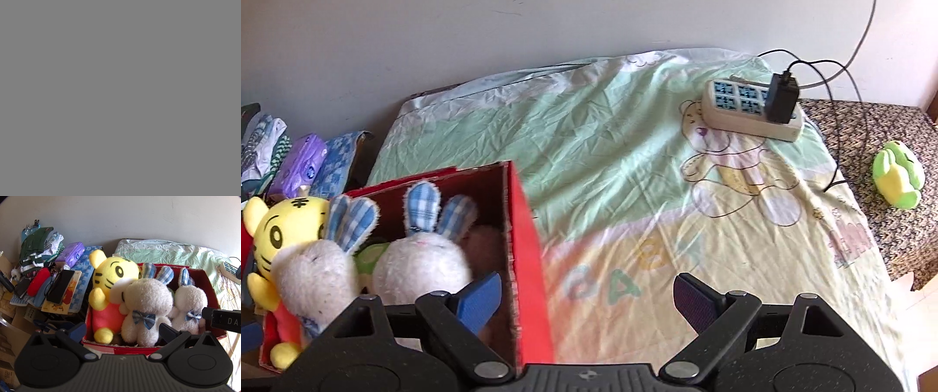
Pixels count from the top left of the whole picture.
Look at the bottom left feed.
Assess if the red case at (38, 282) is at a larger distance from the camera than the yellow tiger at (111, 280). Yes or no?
Yes

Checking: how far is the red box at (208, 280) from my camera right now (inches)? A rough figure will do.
Roughly 9 in

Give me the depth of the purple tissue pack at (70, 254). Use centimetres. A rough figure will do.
Roughly 48 cm

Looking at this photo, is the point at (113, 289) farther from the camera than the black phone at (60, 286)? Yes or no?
No

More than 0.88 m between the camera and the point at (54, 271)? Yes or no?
No

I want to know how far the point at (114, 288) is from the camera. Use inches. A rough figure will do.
Roughly 8 in

